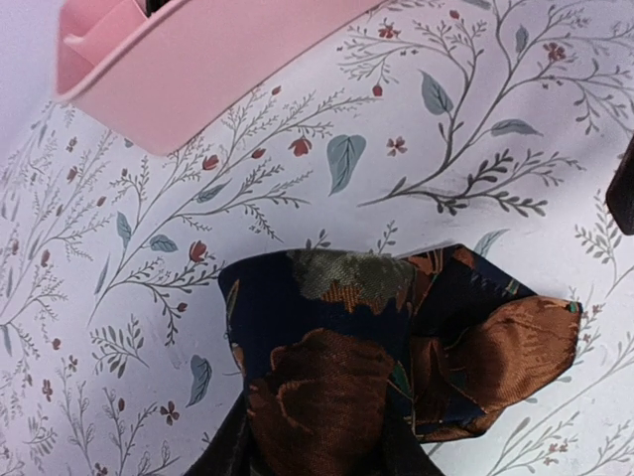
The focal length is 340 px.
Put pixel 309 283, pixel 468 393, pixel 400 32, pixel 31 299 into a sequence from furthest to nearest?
pixel 31 299 → pixel 400 32 → pixel 468 393 → pixel 309 283

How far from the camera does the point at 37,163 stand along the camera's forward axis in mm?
266

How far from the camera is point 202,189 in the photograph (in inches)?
7.20

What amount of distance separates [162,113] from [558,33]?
24.6cm

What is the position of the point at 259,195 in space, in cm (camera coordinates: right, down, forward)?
(-2.9, -2.2, 17.0)

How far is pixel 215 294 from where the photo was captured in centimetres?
16.1

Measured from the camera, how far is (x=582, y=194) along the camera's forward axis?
124 mm

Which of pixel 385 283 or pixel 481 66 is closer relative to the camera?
pixel 385 283

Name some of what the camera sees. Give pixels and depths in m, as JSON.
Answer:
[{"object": "coil", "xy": [332, 368], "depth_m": 0.066}]

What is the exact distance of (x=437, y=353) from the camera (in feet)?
0.385

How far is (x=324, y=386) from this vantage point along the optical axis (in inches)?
2.56

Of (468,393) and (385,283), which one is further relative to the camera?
(468,393)

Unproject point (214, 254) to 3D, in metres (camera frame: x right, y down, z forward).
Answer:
(-0.052, 0.009, 0.168)

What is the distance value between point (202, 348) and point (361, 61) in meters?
0.180

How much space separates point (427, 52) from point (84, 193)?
260 millimetres

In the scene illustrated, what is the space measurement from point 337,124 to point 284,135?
0.098 ft

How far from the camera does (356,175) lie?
0.159 metres

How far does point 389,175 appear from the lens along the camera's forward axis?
0.505 feet
